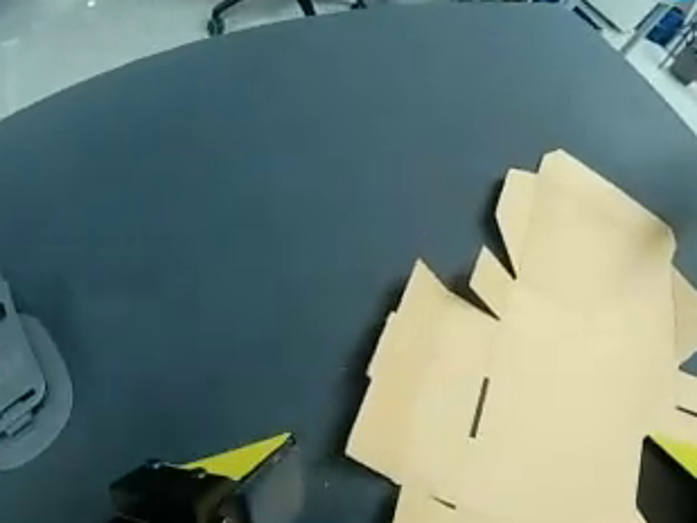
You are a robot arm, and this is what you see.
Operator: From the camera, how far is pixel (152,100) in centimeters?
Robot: Somewhere near 35.6 centimeters.
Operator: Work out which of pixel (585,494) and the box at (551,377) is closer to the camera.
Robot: That's pixel (585,494).
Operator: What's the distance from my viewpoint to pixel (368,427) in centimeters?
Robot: Around 26.8 centimeters.
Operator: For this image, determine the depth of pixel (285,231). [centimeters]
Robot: Depth: 32.8 centimeters.
